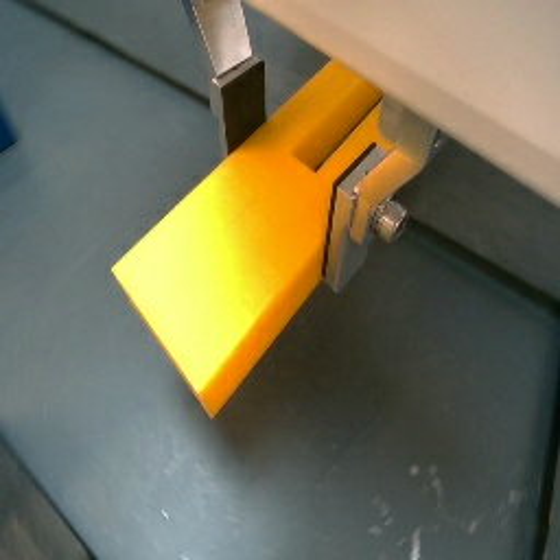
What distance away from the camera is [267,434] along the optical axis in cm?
16.1

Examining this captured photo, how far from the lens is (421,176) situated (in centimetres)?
21.1

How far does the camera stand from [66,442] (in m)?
0.157

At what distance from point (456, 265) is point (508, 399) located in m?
0.065

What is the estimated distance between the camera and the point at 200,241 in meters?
0.138

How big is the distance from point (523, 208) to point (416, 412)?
108 millimetres

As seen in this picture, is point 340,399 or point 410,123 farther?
point 340,399

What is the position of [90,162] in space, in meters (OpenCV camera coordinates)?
(-0.134, -0.064, 0.248)

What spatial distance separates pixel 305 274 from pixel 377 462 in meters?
0.076

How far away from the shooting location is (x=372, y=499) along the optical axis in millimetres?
148

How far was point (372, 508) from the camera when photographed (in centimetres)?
14.6

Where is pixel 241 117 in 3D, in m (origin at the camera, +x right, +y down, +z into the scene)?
(-0.015, -0.056, 0.156)

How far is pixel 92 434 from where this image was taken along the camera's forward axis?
0.521 ft

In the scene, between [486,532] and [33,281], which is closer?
[486,532]

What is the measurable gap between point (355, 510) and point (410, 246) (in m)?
0.125

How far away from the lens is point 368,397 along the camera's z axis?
0.556 feet

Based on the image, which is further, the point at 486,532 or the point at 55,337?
the point at 55,337

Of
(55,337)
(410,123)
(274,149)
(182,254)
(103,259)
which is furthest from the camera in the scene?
(103,259)

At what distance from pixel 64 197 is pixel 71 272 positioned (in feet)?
0.174

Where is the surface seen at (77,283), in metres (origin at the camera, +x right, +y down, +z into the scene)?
(-0.115, 0.001, 0.198)

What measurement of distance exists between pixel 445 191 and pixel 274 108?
0.125 meters

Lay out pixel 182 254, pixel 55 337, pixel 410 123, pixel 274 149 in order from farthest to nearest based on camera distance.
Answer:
pixel 55 337
pixel 274 149
pixel 182 254
pixel 410 123

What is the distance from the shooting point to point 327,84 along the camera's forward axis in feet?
0.576
